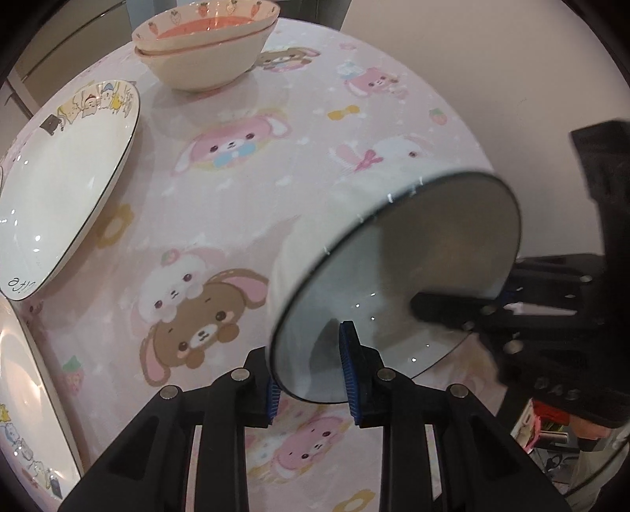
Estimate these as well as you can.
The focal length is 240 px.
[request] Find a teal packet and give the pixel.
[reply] teal packet not visible
[request] Point to a tilted white bowl, then give the depth in millimetres.
[reply] column 397, row 283, 140 millimetres
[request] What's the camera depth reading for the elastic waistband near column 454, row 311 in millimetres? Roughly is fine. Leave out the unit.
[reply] elastic waistband not visible
[request] Pixel column 496, row 310 and pixel column 159, row 121: distance in millimetres? Roughly is fine. Leave out the unit.
[reply] 264
[request] Looking at this photo, is pixel column 225, row 219 farther from the camera than pixel column 313, row 138? Reply YES or NO.
[reply] NO
